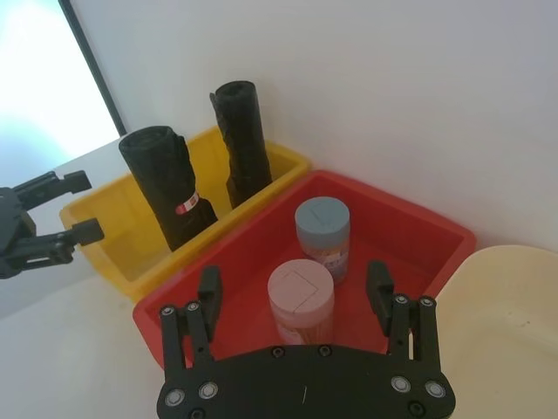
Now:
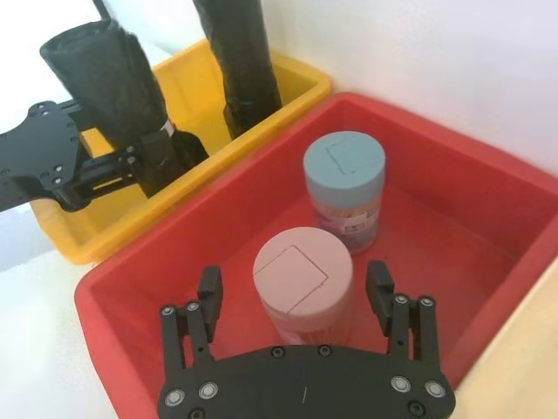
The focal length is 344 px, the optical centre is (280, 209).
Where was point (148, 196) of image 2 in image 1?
[176, 247]
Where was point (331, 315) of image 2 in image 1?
[321, 314]
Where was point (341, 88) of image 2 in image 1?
[315, 167]
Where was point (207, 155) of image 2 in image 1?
[215, 216]
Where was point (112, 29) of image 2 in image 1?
[169, 133]
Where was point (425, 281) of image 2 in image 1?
hidden
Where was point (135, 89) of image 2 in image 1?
[179, 169]
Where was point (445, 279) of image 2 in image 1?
hidden
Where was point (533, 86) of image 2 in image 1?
[435, 169]
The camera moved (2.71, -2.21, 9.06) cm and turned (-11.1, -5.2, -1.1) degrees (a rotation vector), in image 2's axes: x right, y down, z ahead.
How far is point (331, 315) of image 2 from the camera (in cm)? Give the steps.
In image 1: (321, 314)
Lens distortion: small
With the camera's turn undone = (321, 314) rotated by (11.1, 5.2, 1.1) degrees = (350, 246)
Shift in y = 246 − 315 = -69 px
Pixels from centre = 246 − 209 = 37 px
Depth = (focal length × move down − pixels from centre × move ahead) ÷ shift = (344 × (-2.21) − 37 × 9.06) ÷ (-69) = (-760.24 − 335.22) ÷ (-69) = -1095.46 ÷ (-69) = 15.9 cm
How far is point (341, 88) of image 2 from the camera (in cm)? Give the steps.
In image 1: (315, 167)
Lens distortion: small
With the camera's turn undone = (315, 167) rotated by (11.1, 5.2, 1.1) degrees = (351, 97)
Shift in x = 351 − 341 = 10 px
Pixels from centre = 351 − 280 = 71 px
Depth = (focal length × move right − pixels from centre × move ahead) ÷ shift = (344 × 2.71 − 71 × 9.06) ÷ 10 = (932.24 − 643.26) ÷ 10 = 288.98 ÷ 10 = 28.9 cm
